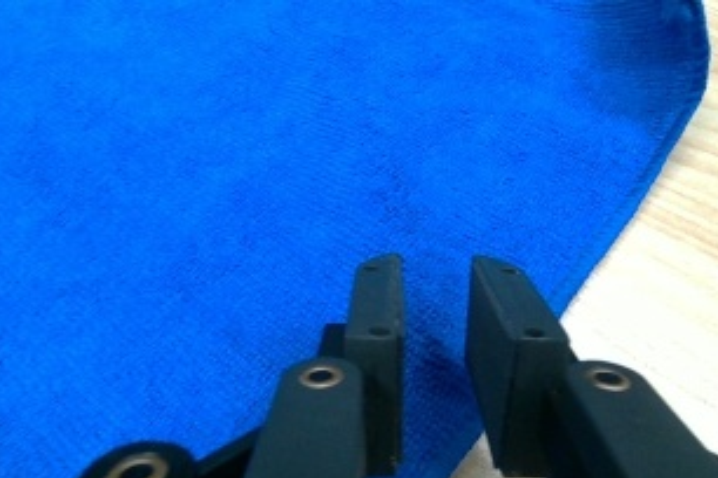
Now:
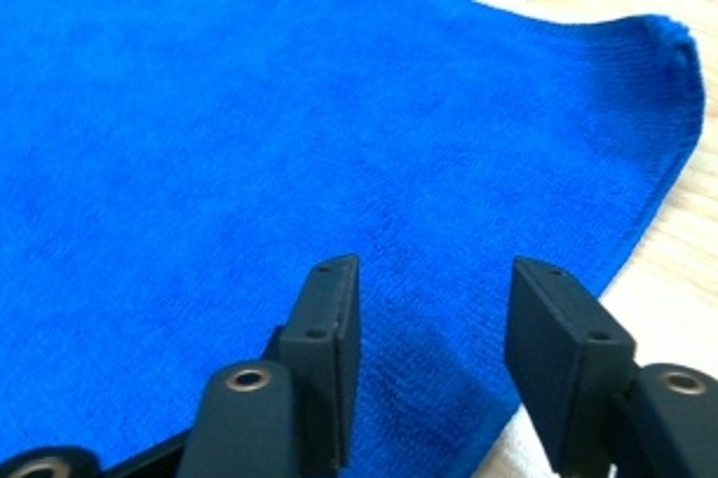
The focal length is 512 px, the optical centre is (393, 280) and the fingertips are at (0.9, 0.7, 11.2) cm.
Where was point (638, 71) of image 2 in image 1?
[643, 27]
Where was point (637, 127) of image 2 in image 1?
[641, 85]
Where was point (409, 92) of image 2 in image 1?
[412, 55]
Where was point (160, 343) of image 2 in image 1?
[180, 307]
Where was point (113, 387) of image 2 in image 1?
[137, 351]
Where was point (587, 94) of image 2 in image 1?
[591, 53]
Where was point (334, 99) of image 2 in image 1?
[338, 63]
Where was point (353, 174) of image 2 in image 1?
[361, 138]
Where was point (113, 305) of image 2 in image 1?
[131, 272]
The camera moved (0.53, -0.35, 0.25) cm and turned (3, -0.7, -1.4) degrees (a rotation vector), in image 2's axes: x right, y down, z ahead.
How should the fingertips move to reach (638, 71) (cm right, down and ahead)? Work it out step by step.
In image 1: (643, 27)
Lens distortion: small, but the parallax is too slight for a reliable depth
Depth ≈ 17.1 cm
Right of the camera ≈ 8.3 cm
Down from the camera ≈ -7.1 cm
Offset = (right, down, depth) - fingertips = (8.3, -7.1, 17.1) - (0.9, 0.7, 11.2) = (7.4, -7.8, 5.9) cm
Would the fingertips close on that exact spot? no
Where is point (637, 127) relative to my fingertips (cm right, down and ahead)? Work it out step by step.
In image 1: (641, 85)
Lens distortion: small
With the camera's turn undone = (641, 85) rotated by (-3, 0.7, 1.4) degrees = (649, 120)
Shift in x = 649 - 637 = 12 px
Pixels from centre = 649 - 393 = 256 px
Depth = (focal length · move right - pixels from centre · move ahead) / shift = (512 · 0.53 - 256 · 0.25) / 12 = (271.36 - 64) / 12 = 207.36 / 12 = 17.3 cm
Right of the camera = (x - centre x) · depth / focal length = (637 - 393) · 17.3 / 512 = 8.2 cm
Down from the camera = (y - centre y) · depth / focal length = (127 - 280) · 17.3 / 512 = -5.2 cm
Offset = (right, down, depth) - fingertips = (8.2, -5.2, 17.3) - (0.9, 0.7, 11.2) = (7.3, -5.9, 6.1) cm
Would the fingertips close on that exact spot? no
